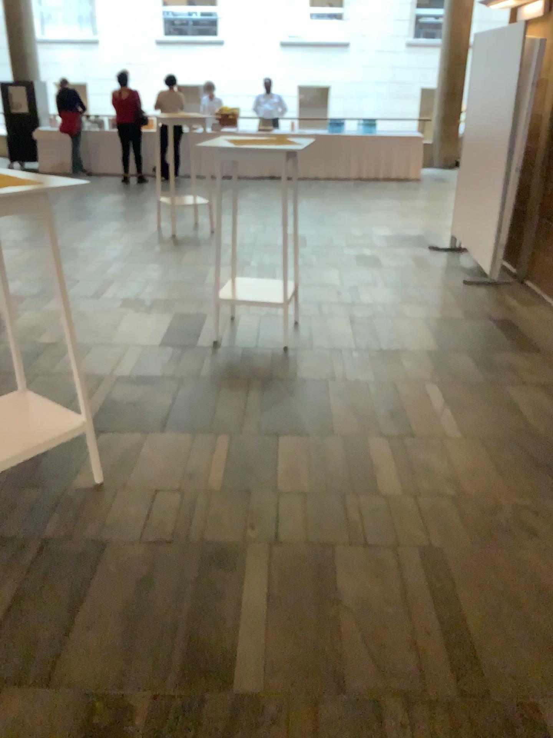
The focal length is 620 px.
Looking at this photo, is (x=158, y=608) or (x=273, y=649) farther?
(x=158, y=608)

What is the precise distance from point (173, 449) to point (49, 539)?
71cm

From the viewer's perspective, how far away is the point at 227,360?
3.67 meters

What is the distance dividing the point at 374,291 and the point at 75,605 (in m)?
3.51

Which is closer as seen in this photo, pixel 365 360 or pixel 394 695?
pixel 394 695

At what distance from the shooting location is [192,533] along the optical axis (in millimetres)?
2266

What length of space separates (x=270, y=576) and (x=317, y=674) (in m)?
0.40

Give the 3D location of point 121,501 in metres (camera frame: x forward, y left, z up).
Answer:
(2.43, 0.61, -0.53)

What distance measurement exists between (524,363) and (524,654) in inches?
86.5

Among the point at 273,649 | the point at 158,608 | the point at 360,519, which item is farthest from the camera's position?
the point at 360,519

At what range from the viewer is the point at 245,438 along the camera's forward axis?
290 centimetres

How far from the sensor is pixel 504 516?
2.38m

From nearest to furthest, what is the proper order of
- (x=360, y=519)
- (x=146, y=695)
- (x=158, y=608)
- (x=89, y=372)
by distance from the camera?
(x=146, y=695) → (x=158, y=608) → (x=360, y=519) → (x=89, y=372)

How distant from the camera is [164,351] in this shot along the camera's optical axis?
3.78 metres

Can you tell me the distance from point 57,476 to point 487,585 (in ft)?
5.61

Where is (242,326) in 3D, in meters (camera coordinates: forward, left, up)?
(4.14, 0.24, 0.27)

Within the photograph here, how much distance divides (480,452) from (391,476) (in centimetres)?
47

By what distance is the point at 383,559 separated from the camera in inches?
84.6

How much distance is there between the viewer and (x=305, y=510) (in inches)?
94.6

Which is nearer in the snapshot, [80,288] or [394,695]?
[394,695]

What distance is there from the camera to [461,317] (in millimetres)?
4406

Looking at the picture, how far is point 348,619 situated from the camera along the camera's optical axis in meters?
1.90

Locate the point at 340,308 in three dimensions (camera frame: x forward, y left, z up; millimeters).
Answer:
(4516, -452, 424)
